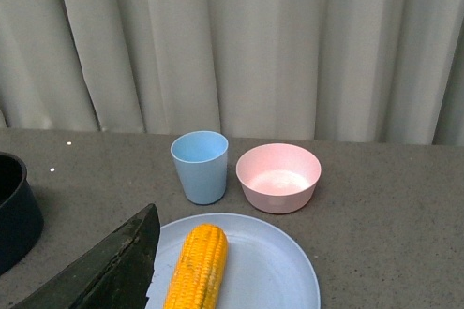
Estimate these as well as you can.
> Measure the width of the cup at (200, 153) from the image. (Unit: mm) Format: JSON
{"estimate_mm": 66}
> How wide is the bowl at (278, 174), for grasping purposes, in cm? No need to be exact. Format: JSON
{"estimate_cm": 12}
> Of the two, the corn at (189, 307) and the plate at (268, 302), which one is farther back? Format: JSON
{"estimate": "plate"}
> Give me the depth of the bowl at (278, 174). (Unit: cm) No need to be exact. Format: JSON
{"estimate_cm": 58}
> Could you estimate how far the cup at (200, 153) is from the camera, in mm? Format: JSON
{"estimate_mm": 550}
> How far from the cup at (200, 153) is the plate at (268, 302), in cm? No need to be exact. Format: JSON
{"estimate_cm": 24}
